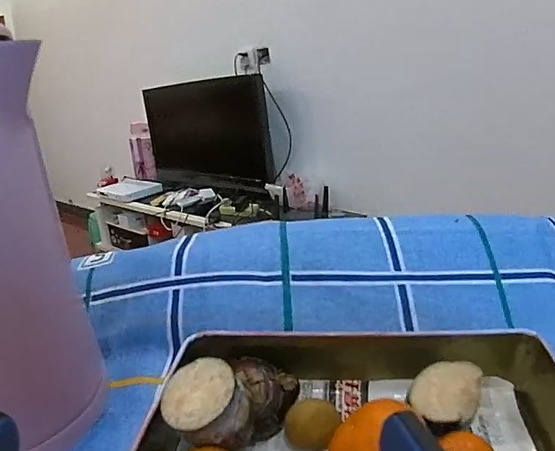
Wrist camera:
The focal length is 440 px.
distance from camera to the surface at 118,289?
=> Measured from the camera, the surface at 118,289 is 0.312m away.
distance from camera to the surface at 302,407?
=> Measured from the camera, the surface at 302,407 is 0.199m away.
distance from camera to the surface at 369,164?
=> Measured from the camera, the surface at 369,164 is 1.582m away.
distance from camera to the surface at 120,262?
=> Measured from the camera, the surface at 120,262 is 0.329m away.
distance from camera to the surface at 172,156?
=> Measured from the camera, the surface at 172,156 is 2.095m away.
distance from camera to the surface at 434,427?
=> Measured from the camera, the surface at 434,427 is 0.172m away.
